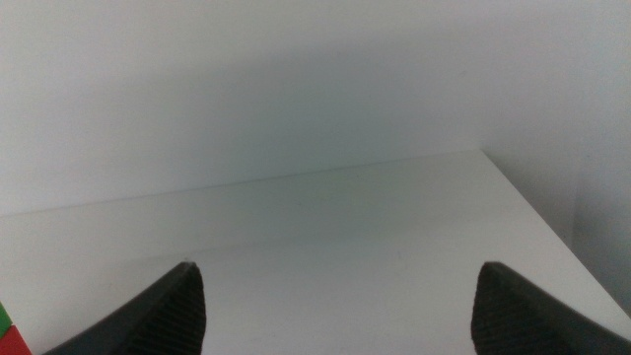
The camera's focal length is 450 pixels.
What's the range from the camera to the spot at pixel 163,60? 57.2 cm.
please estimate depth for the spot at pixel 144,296 9.4 cm.
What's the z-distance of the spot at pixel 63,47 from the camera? 56.2 cm.
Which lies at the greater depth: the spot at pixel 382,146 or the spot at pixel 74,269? The spot at pixel 382,146.
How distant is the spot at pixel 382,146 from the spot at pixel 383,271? 25.6 cm.
